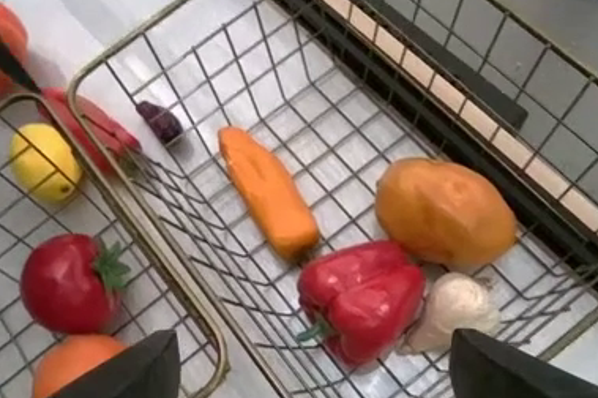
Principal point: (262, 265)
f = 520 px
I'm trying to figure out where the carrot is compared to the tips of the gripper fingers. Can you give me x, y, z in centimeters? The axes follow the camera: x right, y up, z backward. -1.7, 8.3, -25.9
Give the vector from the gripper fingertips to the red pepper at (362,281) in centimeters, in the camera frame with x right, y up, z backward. 4.5, 1.0, -20.0
